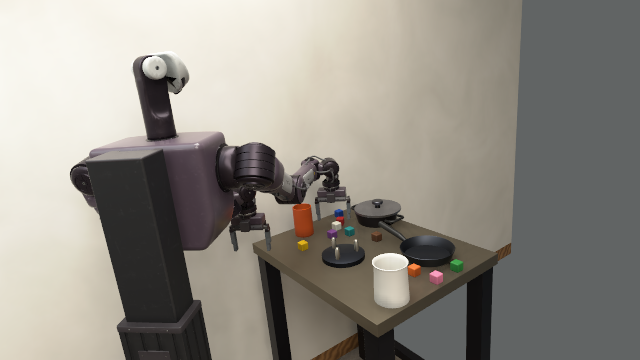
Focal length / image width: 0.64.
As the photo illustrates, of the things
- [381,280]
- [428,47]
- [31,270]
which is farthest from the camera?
[428,47]

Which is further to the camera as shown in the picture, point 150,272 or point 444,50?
point 444,50

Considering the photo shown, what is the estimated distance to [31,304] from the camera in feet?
4.146

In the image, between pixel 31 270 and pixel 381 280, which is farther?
pixel 31 270

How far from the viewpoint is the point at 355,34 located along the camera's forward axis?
1802 millimetres

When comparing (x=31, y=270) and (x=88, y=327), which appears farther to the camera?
(x=88, y=327)

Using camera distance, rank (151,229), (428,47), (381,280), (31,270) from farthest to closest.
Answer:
(428,47) → (31,270) → (381,280) → (151,229)

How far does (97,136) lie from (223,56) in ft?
1.629

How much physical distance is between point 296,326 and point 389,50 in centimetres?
134.3

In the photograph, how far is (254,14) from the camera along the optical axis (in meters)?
1.515

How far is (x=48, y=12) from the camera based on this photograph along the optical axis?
1159 mm

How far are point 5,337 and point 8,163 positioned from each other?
52.4 centimetres

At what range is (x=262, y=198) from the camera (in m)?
1.676

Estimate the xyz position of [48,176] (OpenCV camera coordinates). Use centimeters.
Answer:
(-80.1, -1.0, 122.9)

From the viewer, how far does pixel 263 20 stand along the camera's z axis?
1.539 meters

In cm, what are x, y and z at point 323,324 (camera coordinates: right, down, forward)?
(1.7, 69.5, 200.5)

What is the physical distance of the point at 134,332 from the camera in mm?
964

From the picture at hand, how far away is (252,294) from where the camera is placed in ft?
5.681

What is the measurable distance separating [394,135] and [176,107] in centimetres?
107.1

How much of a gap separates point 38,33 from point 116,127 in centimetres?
32.0

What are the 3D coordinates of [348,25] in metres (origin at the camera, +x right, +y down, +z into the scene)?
(0.121, -0.657, 1.771)

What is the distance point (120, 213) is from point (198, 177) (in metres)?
0.179

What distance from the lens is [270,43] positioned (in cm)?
157.3
